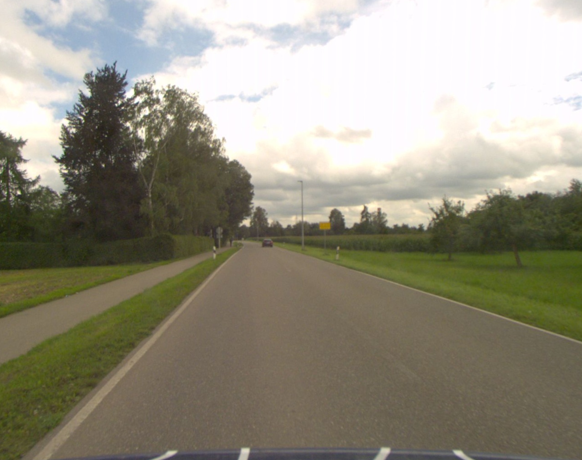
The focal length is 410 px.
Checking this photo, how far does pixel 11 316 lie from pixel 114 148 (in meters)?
33.3

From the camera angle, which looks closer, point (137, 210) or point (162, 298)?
point (162, 298)

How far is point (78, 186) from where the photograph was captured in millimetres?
40321

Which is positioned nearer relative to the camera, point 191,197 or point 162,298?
point 162,298

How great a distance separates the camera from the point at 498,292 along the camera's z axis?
1370cm

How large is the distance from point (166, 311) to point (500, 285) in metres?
11.4

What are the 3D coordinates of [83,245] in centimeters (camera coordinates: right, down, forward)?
(-2018, 152, 3791)

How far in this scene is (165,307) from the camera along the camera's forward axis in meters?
9.28

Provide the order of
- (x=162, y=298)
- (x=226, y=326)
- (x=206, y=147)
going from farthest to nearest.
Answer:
(x=206, y=147) → (x=162, y=298) → (x=226, y=326)

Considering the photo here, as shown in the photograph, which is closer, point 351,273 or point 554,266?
point 351,273

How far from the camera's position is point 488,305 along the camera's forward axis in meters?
10.3

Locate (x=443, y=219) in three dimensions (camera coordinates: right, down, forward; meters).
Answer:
(12.45, -0.87, 36.47)

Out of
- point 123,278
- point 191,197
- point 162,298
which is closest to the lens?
point 162,298

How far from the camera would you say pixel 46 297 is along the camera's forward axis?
1474 cm

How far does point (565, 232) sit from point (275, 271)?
17.7 m

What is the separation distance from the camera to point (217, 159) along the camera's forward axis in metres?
58.8

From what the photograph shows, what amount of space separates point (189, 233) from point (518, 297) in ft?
146

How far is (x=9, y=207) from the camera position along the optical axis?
42317mm

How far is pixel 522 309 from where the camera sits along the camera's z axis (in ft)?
34.2

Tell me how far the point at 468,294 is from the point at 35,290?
17.3m

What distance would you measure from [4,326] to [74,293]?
5.60 m

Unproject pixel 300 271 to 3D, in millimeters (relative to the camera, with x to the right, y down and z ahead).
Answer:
(262, 1893, 18809)

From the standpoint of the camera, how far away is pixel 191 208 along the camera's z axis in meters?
43.3
